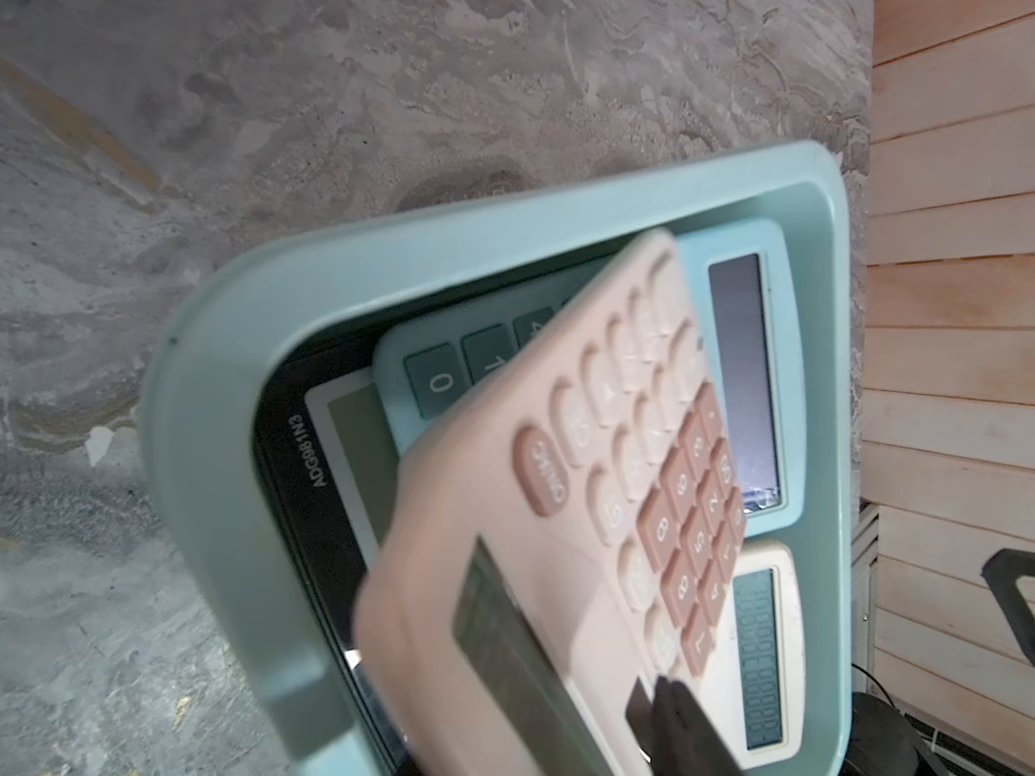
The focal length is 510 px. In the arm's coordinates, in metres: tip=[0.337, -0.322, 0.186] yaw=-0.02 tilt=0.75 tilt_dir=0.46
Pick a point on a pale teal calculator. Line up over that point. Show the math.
Pale teal calculator: at (449, 348)
Going straight down, the gripper lands at: (565, 701)
Offset right in the picture ~ 0.008 m (measured in the arm's xy plane; from this camera angle, the point appears left of the landing spot)
Offset up in the picture ~ 0.059 m
Picture right, in the arm's axes = (cos(yaw), sin(yaw)) = (cos(-0.02), sin(-0.02)) = (1.000, -0.020)
Picture up, in the arm's axes = (-sin(yaw), cos(yaw)) = (0.020, 1.000)
Move = offset right * picture right + offset up * picture up = 0.008 * (1.000, -0.020) + 0.059 * (0.020, 1.000) = (0.009, 0.059) m
Goal = tip + move = (0.337, -0.322) + (0.009, 0.059) = (0.346, -0.263) m
Length of the move = sqrt(0.009**2 + 0.059**2) = 0.060 m
Lined up before moving (within 0.02 m)? 0.060 >= 0.02, so no
